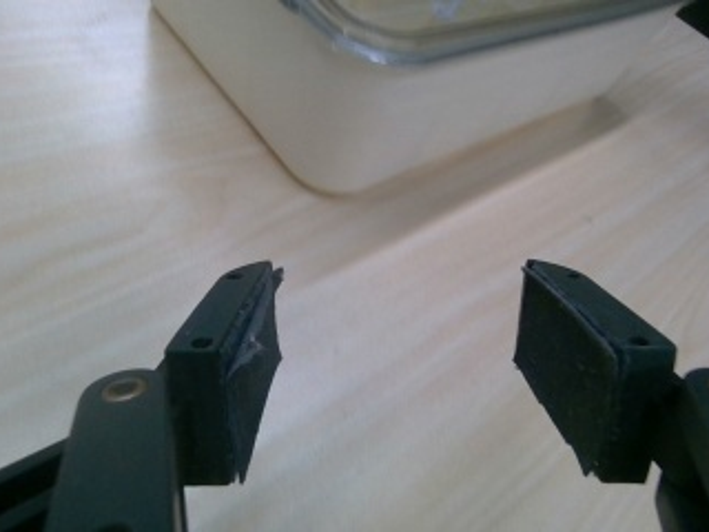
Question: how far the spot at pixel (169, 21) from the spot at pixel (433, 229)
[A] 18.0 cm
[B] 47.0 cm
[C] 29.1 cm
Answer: A

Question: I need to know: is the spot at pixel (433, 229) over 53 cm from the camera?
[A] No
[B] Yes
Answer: A

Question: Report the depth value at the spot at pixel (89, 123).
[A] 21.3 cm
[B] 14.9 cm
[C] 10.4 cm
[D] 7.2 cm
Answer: A

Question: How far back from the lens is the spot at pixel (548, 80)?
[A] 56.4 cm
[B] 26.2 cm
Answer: B

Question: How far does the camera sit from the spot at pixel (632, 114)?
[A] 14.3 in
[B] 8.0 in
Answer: A

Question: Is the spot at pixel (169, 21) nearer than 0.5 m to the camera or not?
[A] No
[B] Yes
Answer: B

